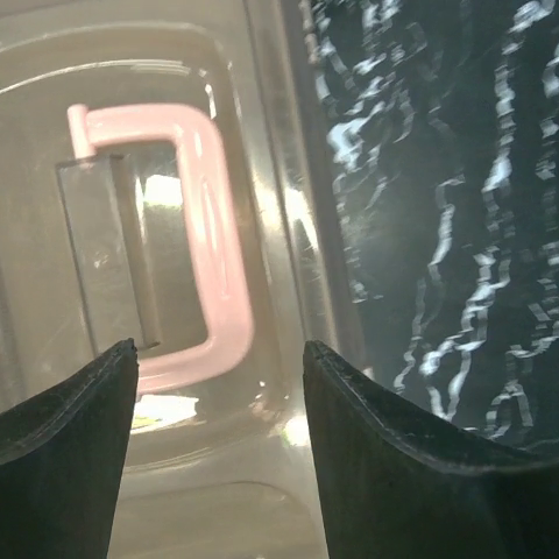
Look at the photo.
Give the pixel coordinates of a cream handle. Don't guess: give 'null' if it isn't shown.

<226, 290>

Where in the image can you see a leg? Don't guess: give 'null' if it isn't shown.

null

